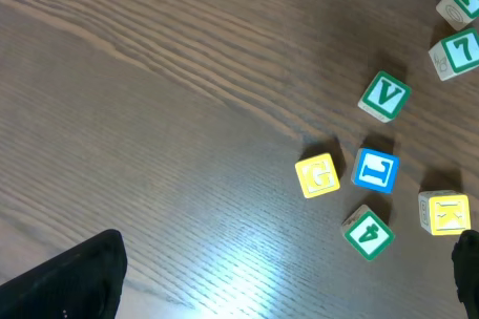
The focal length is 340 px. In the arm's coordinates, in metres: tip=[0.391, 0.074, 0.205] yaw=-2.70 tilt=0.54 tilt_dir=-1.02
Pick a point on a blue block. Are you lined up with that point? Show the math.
Blue block: at (375, 168)
Going straight down, the gripper lands at: (300, 189)
Error right in the image ≈ 0.060 m
Error up in the image ≈ 0.018 m
Image right, in the arm's axes = (cos(yaw), sin(yaw)) = (cos(-2.70), sin(-2.70)) = (-0.904, -0.427)
Image up, in the arm's axes = (-sin(yaw), cos(yaw)) = (0.427, -0.904)
Move = error right × image right + error up × image up = 0.060 × (-0.904, -0.427) + 0.018 × (0.427, -0.904) = (-0.047, -0.042) m
New position = tip + move = (0.391, 0.074) + (-0.047, -0.042) = (0.344, 0.032) m
Distance to move = √((-0.047)² + (-0.042)²) = 0.063 m
Lined up (within 0.02 m)? 0.063 ≥ 0.02, so no
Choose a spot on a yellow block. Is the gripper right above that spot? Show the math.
Yellow block: at (315, 168)
Going straight down, the gripper lands at: (300, 189)
Error right in the image ≈ 0.012 m
Error up in the image ≈ 0.018 m
Image right, in the arm's axes = (cos(yaw), sin(yaw)) = (cos(-2.70), sin(-2.70)) = (-0.904, -0.427)
Image up, in the arm's axes = (-sin(yaw), cos(yaw)) = (0.427, -0.904)
Move = error right × image right + error up × image up = 0.012 × (-0.904, -0.427) + 0.018 × (0.427, -0.904) = (-0.003, -0.021) m
New position = tip + move = (0.391, 0.074) + (-0.003, -0.021) = (0.388, 0.053) m
Distance to move = √((-0.003)² + (-0.021)²) = 0.021 m
Lined up (within 0.02 m)? 0.021 ≥ 0.02, so no
